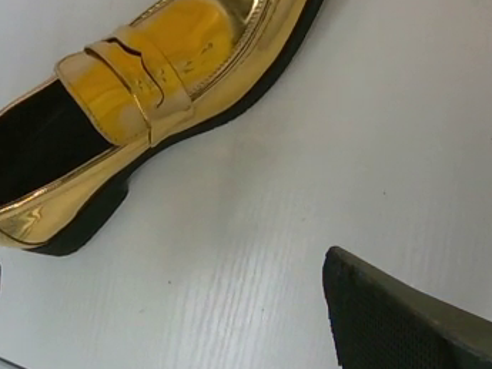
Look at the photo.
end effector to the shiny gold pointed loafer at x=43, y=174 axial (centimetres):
14
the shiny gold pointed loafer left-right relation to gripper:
left
